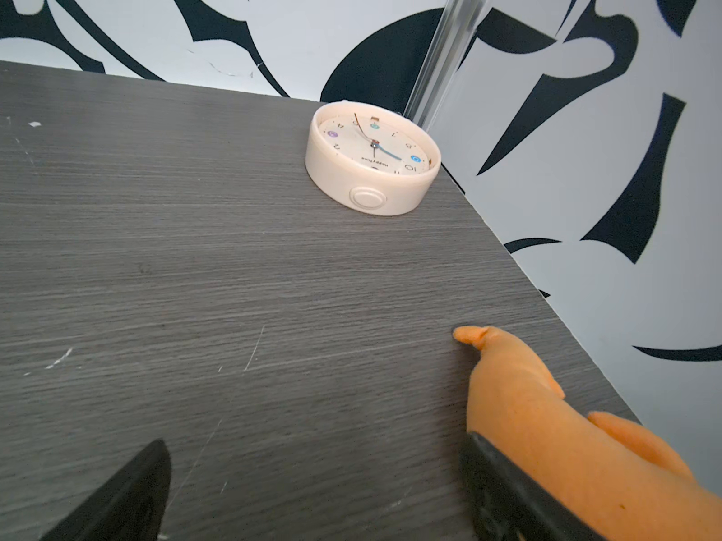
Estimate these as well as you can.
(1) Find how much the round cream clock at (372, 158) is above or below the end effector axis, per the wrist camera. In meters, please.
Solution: Up 0.051 meters.
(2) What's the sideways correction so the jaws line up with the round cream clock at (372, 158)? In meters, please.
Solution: Right 0.039 meters.
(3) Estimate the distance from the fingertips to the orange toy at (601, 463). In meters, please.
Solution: 0.102 meters.
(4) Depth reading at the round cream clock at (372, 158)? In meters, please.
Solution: 0.271 meters.
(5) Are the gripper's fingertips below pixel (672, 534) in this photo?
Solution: No.
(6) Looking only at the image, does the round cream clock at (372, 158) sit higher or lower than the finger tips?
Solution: Higher.
